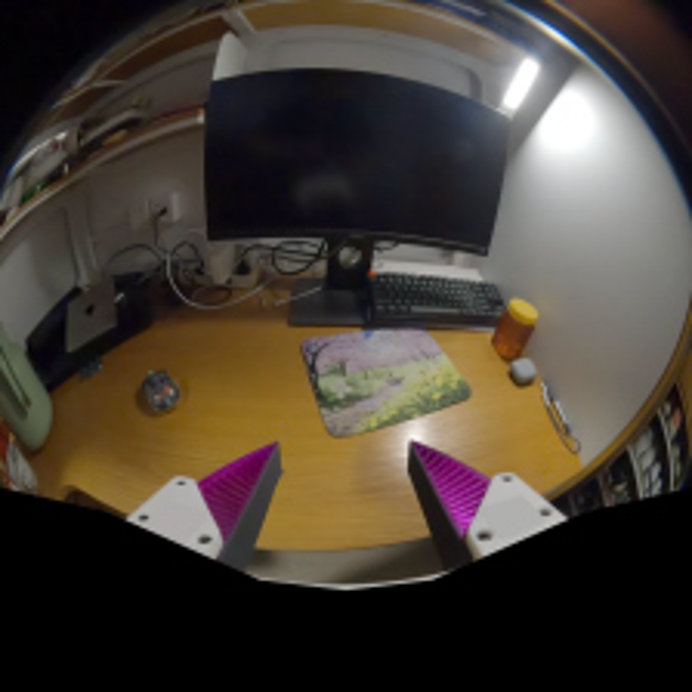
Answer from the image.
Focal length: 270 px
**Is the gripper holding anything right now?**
No, its jaws are open with nothing between them.

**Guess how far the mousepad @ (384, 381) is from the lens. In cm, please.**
45.3

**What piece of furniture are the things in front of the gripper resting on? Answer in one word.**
Desk

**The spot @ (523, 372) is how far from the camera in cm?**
46.3

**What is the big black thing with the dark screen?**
It is a computer monitor that appears to be switched off.

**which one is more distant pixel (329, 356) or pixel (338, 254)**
pixel (338, 254)

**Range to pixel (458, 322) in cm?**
57.7

